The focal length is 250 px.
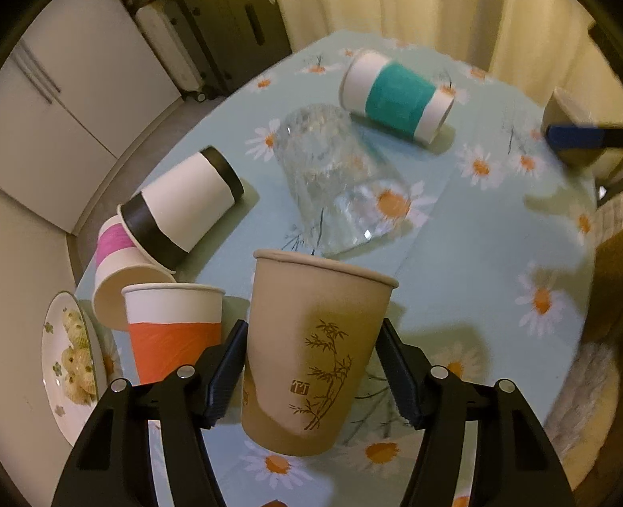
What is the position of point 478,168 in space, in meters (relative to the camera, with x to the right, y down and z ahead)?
(0.160, -0.083, 0.187)

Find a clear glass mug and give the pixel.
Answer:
[333, 175]

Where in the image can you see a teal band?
(397, 99)

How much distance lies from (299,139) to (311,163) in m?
0.019

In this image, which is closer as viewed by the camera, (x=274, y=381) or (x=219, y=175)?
(x=274, y=381)

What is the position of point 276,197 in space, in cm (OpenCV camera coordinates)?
(-3.0, -4.9, 20.9)

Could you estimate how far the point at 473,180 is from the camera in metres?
0.183

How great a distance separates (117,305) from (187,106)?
1401 mm

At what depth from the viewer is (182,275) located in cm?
20.0

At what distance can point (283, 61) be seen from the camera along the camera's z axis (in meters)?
0.308

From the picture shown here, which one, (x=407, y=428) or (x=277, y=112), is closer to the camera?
(x=407, y=428)

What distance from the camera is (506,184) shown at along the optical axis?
17.6cm

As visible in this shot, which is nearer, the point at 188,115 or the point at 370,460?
the point at 370,460

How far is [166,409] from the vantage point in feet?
0.176

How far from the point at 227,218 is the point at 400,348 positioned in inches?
7.03

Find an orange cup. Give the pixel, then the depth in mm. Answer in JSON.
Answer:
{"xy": [174, 327], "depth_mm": 121}

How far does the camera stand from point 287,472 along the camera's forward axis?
129 mm

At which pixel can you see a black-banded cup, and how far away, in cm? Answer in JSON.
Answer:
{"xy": [182, 207], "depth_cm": 16.2}

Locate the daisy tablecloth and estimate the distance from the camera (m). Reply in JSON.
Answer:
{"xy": [493, 243], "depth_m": 0.162}

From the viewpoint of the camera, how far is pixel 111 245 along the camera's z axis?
150 millimetres

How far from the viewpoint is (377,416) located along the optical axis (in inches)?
5.39

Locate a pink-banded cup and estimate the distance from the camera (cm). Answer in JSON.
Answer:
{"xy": [118, 271], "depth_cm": 13.2}

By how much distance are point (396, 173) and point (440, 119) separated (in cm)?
6.4
